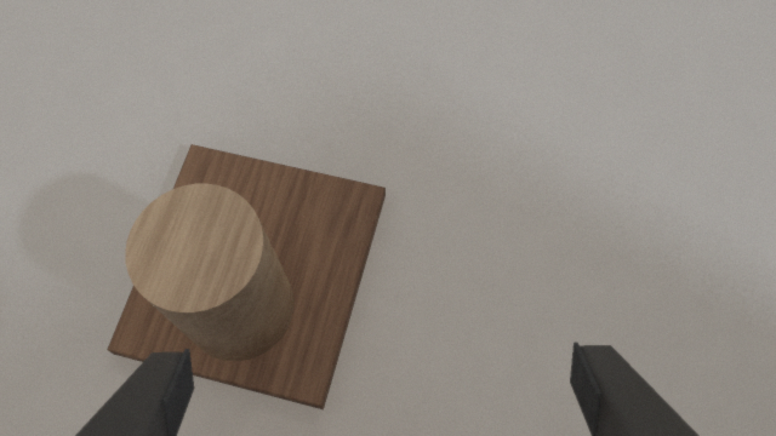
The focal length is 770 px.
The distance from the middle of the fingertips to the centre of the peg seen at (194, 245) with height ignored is 78 mm.
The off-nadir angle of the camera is 23 deg.
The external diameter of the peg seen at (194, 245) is 44 mm.
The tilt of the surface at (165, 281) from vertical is 90 deg.
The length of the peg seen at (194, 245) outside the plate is 68 mm.
